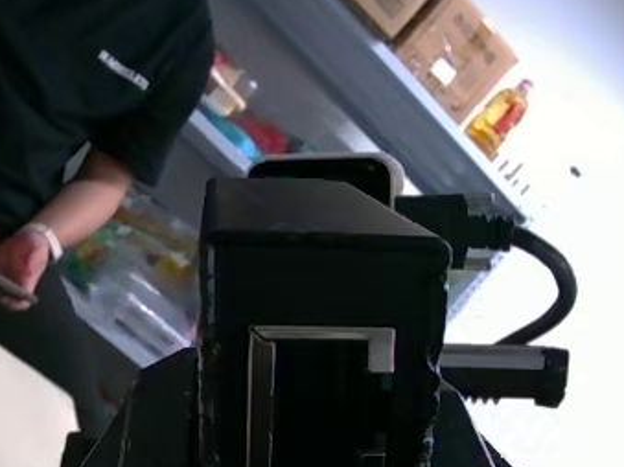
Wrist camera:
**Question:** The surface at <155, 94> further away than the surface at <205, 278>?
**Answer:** Yep.

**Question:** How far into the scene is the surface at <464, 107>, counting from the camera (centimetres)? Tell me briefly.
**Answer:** Roughly 176.1cm.

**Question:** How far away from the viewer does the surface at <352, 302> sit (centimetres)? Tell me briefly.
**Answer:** 7.0cm or so.

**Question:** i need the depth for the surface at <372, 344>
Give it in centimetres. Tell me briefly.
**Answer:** About 7.0cm.

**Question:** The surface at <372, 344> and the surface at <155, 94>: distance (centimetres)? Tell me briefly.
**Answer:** My estimate is 109.3cm.

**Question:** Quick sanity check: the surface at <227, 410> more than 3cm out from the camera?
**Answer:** Yep.

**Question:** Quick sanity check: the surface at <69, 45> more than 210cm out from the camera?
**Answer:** Nope.

